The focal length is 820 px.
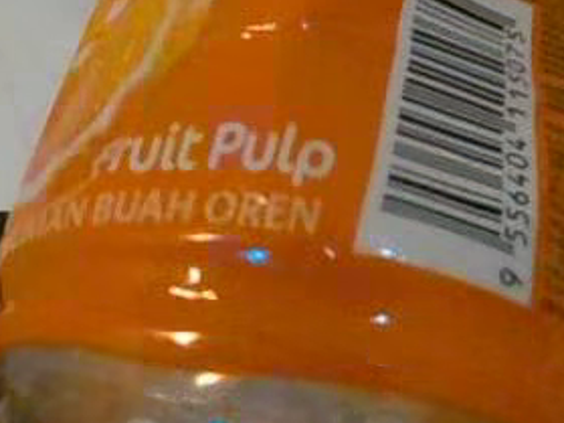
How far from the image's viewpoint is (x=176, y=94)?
6.5 centimetres

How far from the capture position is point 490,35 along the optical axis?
7.2cm

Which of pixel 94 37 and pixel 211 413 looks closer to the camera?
pixel 211 413

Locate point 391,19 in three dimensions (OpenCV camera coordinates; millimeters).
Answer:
(9, -15, 68)

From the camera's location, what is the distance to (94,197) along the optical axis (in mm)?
65

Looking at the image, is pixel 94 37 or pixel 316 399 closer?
pixel 316 399

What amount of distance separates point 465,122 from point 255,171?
0.058 ft

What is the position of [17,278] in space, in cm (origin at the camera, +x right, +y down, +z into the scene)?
(-2.3, 0.6, 6.8)

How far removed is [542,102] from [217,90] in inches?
1.10

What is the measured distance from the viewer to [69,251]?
0.064 meters

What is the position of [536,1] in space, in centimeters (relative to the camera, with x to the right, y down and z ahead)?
(2.3, -1.9, 7.8)

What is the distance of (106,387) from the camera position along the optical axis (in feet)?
0.197

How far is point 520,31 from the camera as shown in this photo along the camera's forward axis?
7.4 cm

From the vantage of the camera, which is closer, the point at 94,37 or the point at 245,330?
the point at 245,330

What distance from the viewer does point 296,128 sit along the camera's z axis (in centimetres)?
6.2

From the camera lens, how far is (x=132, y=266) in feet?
0.198

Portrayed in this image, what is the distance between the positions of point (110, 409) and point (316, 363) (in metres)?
0.016

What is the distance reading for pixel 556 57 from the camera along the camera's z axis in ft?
0.249
